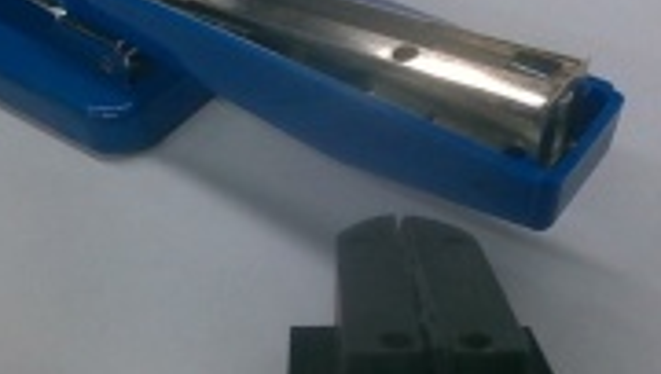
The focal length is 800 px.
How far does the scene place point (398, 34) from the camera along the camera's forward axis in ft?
0.418

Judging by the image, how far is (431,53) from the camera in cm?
12.2

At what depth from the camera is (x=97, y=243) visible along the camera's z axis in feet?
0.490

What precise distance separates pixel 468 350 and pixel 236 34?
8.4cm

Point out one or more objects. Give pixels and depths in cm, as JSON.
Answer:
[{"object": "stapler", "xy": [288, 34], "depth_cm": 13.3}]

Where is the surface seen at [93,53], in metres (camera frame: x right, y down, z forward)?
(-0.048, -0.027, 0.163)

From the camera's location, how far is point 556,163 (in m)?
0.113

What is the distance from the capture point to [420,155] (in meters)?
0.122

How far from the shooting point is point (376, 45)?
0.126m

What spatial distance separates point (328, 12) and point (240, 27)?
16 millimetres

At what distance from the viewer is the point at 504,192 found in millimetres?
116

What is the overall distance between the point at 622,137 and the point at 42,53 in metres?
0.122

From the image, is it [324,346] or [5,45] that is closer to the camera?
[324,346]

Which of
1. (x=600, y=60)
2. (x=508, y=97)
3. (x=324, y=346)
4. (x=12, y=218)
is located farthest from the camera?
(x=600, y=60)

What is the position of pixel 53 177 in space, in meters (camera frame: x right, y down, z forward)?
(-0.056, -0.002, 0.161)

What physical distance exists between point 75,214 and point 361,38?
67 mm

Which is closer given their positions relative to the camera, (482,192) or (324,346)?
(324,346)

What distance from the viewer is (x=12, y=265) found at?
5.78 inches
